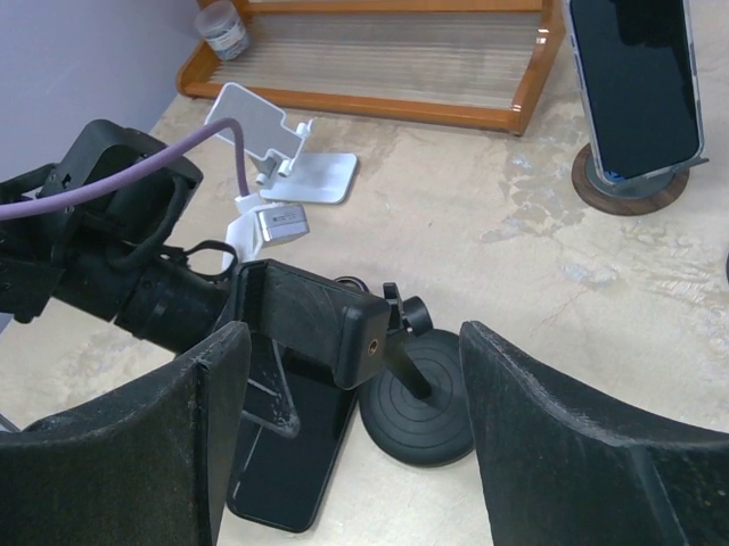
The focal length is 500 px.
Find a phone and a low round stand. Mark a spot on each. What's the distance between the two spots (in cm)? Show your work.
Phone: at (630, 34), depth ~ 33.8 cm
Low round stand: at (623, 199), depth ~ 42.2 cm
Offset in the image plane ~ 10.8 cm
Depth offset = 42.2 - 33.8 = 8.4 cm
Distance = sqrt(offset in the image plane**2 + depth offset**2) = sqrt(10.8**2 + 8.4**2) = 13.7 cm
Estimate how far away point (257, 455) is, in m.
0.42
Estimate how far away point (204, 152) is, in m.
0.66
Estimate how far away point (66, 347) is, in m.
0.57
